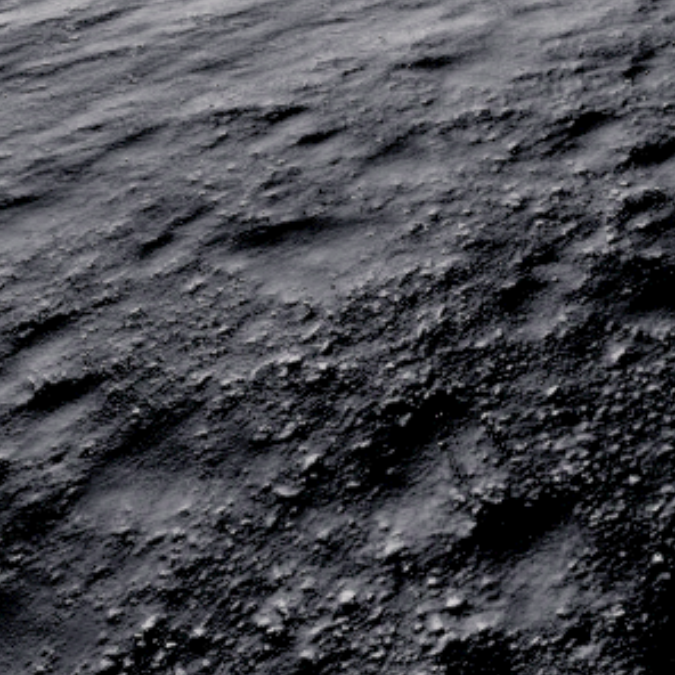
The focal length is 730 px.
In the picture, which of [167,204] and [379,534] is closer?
[379,534]

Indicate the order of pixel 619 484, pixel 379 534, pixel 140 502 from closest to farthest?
pixel 619 484 → pixel 379 534 → pixel 140 502

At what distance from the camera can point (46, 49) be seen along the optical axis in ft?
52.2

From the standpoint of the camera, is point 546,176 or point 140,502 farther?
point 546,176

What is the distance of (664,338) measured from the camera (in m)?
5.10

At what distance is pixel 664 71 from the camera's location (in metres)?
7.85

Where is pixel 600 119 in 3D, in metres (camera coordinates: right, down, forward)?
(2.87, -2.38, 7.40)

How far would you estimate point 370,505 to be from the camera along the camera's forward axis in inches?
197

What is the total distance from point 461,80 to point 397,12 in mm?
3683

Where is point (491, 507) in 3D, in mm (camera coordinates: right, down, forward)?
(1002, 1063, 4693)

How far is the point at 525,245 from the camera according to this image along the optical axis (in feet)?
20.6

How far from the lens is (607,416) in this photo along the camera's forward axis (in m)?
4.84

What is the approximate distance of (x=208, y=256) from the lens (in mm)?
7711

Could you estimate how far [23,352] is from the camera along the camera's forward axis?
24.4 ft

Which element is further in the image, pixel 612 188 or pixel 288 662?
pixel 612 188

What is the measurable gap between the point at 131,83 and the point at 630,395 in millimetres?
10446

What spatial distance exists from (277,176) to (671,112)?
4481mm

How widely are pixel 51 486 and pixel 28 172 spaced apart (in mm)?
6061

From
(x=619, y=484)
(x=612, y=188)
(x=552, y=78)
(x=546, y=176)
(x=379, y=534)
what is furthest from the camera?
(x=552, y=78)

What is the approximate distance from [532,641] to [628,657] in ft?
1.69

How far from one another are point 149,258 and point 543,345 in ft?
14.4

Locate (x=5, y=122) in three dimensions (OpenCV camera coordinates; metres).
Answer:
(-5.18, -3.54, 12.62)

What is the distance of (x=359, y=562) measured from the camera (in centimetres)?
476
